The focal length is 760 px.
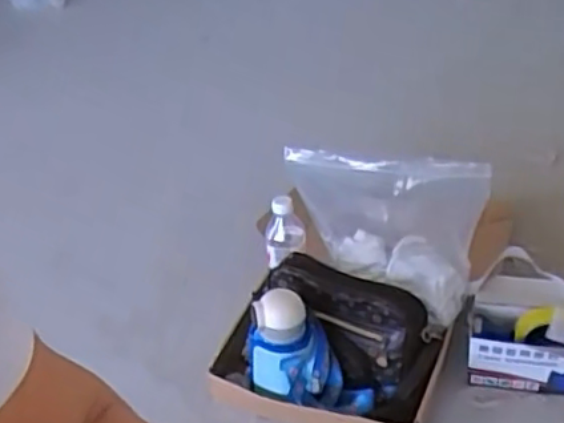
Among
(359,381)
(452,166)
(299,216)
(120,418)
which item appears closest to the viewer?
(120,418)

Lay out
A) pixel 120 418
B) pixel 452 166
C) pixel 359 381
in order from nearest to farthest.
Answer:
pixel 120 418, pixel 452 166, pixel 359 381

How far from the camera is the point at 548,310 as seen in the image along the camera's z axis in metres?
1.07

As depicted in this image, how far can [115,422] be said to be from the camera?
30.9cm

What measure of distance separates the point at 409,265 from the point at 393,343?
123 mm

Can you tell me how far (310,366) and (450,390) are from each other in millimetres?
239

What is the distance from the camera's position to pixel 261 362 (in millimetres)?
1053

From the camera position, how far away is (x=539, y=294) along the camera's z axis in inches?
45.53

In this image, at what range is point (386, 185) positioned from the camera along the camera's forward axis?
107.5 centimetres

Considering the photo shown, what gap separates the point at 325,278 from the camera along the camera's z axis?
1118 millimetres

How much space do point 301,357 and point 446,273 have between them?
24.4 centimetres

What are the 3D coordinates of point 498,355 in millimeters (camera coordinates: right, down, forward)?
(315, 210, 1090)

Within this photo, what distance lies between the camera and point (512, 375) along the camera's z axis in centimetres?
110.4

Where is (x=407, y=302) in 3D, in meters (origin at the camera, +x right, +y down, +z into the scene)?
(0.184, 0.133, 1.101)

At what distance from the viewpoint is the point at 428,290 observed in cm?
110.9

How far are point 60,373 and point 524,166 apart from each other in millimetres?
1442

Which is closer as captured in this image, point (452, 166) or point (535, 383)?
point (452, 166)

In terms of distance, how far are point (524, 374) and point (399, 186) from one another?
0.34 meters

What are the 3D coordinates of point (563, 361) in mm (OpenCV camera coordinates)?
(400, 213, 1061)

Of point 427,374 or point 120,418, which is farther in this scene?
point 427,374

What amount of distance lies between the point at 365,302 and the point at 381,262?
0.09 meters

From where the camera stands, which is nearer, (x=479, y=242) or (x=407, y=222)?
(x=407, y=222)

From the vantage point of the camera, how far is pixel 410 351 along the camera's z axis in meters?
1.09
